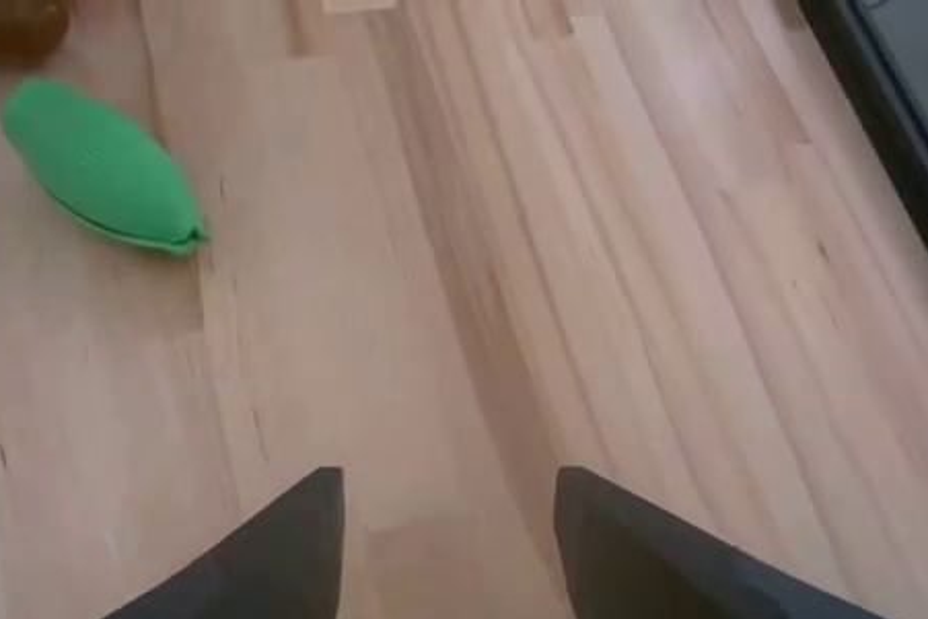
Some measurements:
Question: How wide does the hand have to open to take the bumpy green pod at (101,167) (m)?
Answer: 0.044m.

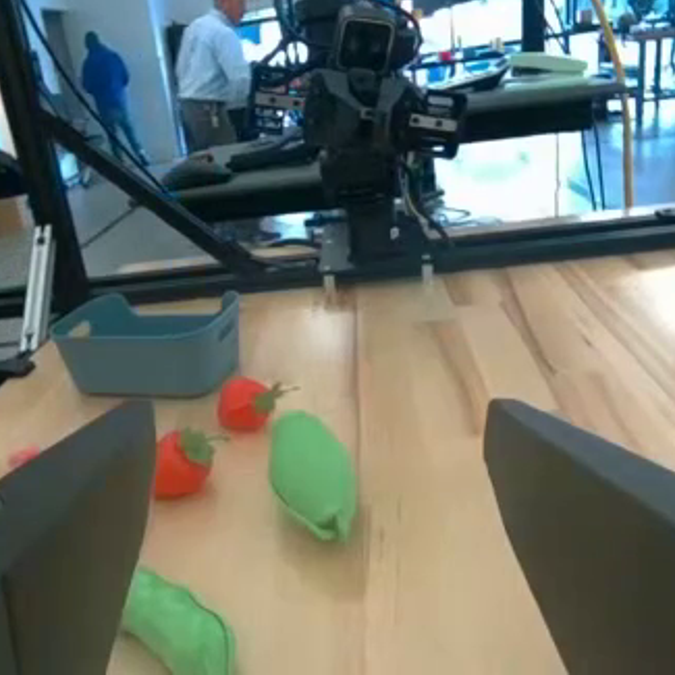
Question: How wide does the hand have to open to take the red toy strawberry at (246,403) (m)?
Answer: 0.040m.

